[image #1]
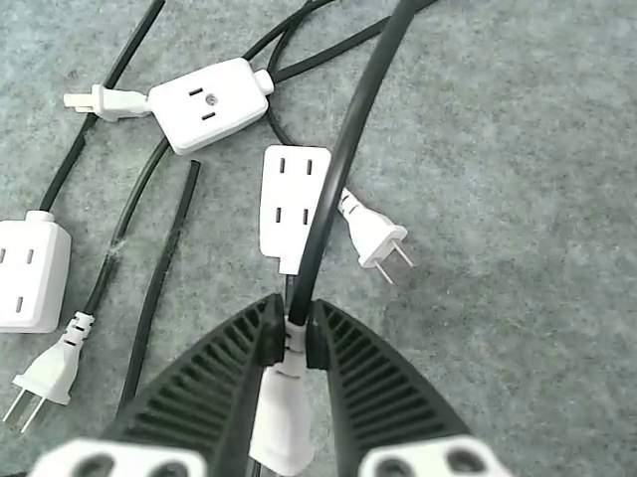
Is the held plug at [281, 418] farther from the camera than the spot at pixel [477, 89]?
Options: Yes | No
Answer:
No
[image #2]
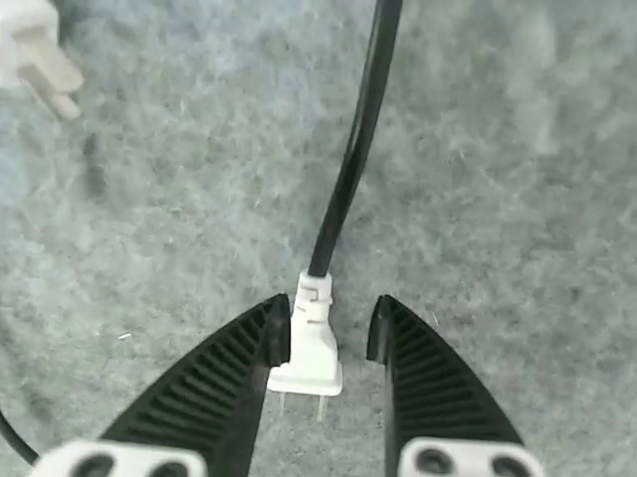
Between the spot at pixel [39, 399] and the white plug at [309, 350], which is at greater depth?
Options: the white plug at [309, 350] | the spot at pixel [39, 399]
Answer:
the spot at pixel [39, 399]
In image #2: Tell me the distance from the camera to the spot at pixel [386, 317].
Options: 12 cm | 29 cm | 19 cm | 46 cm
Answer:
12 cm
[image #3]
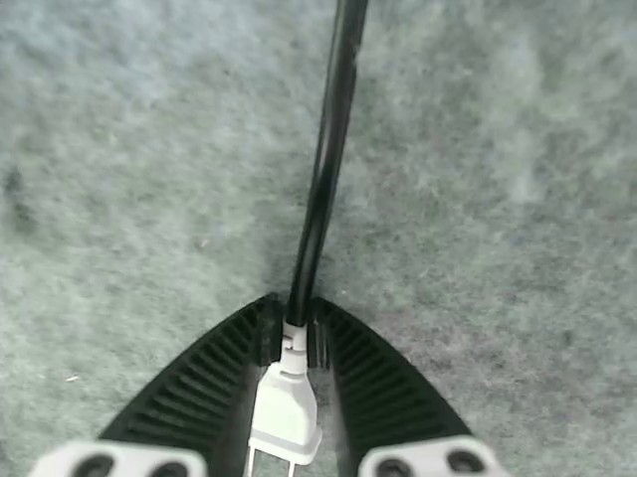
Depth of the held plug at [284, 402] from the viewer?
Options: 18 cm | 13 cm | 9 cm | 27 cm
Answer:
13 cm
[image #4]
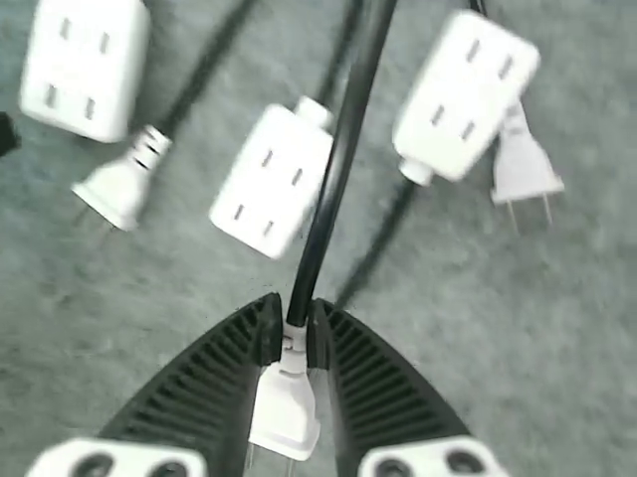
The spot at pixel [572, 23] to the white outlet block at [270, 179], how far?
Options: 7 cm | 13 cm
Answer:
13 cm
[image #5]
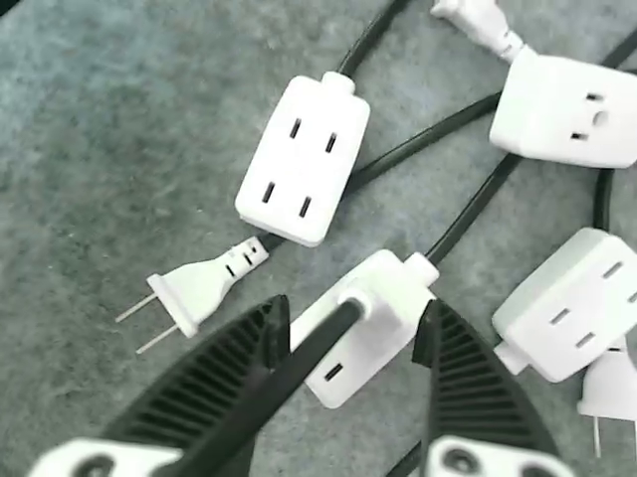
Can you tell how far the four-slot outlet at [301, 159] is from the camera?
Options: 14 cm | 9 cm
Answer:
14 cm
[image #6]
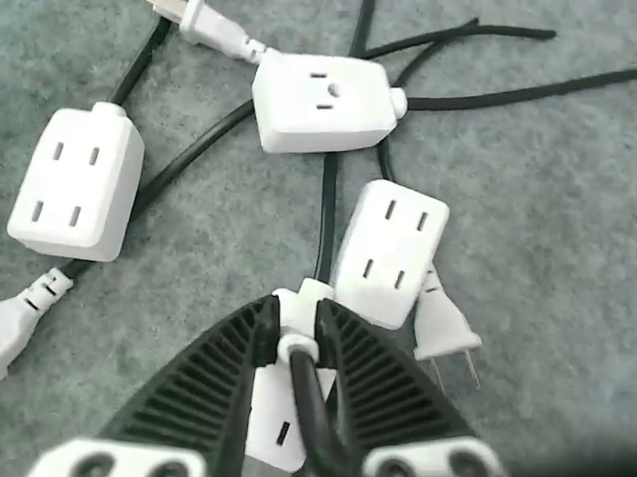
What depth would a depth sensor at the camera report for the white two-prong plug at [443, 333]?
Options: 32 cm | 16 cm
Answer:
16 cm
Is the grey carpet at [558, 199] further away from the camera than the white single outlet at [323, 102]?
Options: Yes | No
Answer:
Yes
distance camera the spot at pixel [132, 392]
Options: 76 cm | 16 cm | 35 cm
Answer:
16 cm
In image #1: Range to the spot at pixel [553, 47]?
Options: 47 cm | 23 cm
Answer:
23 cm
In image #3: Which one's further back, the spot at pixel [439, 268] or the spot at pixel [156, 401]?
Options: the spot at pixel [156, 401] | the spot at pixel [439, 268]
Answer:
the spot at pixel [439, 268]
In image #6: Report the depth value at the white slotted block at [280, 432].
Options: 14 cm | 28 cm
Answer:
14 cm
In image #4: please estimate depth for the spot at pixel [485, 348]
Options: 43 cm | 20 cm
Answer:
20 cm
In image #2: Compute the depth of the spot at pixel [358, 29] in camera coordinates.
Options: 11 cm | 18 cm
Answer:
11 cm
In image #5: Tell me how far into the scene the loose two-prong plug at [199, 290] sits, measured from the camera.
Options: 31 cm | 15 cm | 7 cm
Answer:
15 cm
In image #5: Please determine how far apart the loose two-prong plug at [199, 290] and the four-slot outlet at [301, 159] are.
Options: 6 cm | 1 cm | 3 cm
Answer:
6 cm
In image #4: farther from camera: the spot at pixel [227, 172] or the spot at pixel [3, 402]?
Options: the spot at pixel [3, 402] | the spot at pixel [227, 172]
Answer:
the spot at pixel [3, 402]
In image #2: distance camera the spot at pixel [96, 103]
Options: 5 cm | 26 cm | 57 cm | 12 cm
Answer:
12 cm
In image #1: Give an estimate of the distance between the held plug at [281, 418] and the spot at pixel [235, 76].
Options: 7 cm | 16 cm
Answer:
16 cm
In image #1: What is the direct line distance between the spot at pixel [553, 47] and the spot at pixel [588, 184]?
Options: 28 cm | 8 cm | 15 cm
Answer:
8 cm
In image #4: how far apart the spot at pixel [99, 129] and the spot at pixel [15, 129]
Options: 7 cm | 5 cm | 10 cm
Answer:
5 cm
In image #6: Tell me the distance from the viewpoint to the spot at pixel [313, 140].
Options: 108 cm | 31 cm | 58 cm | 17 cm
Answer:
17 cm
